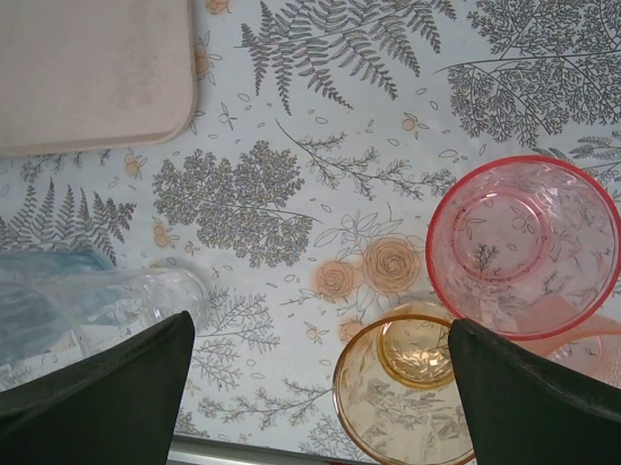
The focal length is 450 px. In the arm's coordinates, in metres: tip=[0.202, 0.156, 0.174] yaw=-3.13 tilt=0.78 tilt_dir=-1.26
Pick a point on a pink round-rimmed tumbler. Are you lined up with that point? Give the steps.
Pink round-rimmed tumbler: at (525, 238)
Where the gripper would land if it went straight down: (390, 267)
Offset right in the picture ≈ 0.084 m
Offset up in the picture ≈ 0.021 m
Picture right, in the arm's axes = (cos(yaw), sin(yaw)) = (cos(-3.13), sin(-3.13)) = (-1.000, -0.012)
Picture up, in the arm's axes = (-sin(yaw), cos(yaw)) = (0.012, -1.000)
Move = offset right · picture right + offset up · picture up = 0.084 · (-1.000, -0.012) + 0.021 · (0.012, -1.000) = (-0.084, -0.022) m
Goal = tip + move = (0.202, 0.156) + (-0.084, -0.022) = (0.118, 0.134) m
Distance to move = √((-0.084)² + (-0.022)²) = 0.087 m
Lined up (within 0.02 m)? 0.087 ≥ 0.02, so no
